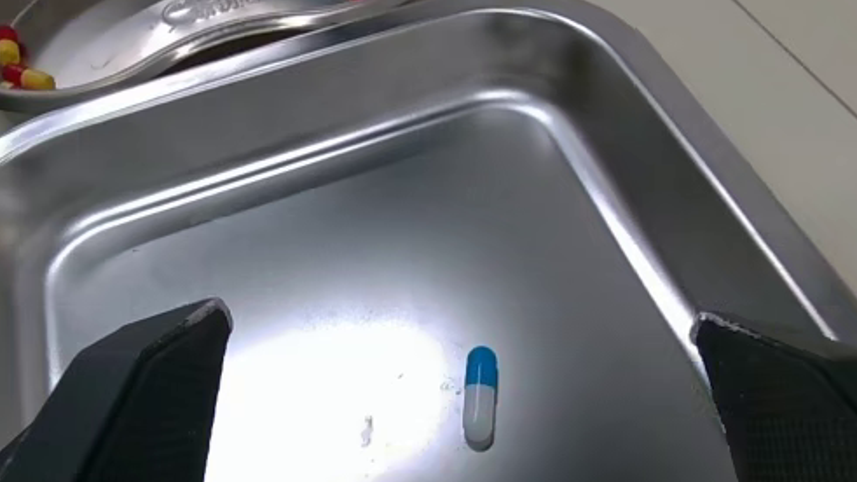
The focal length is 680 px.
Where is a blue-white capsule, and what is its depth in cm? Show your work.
Location: (479, 407)
Opposite edges: (477, 449), (483, 346)
Span in pixels = sqrt((483 - 477)**2 + (449 - 346)**2) = 103 px
Actual span ~ 2.6 cm
Distance = focal length * actual span / span in pixels = 680 * 2.6 / 103 = 17.2 cm
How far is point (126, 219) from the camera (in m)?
0.21
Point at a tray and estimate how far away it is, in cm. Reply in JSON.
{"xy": [103, 14], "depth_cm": 26.8}
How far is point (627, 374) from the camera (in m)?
0.17
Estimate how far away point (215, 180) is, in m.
0.21
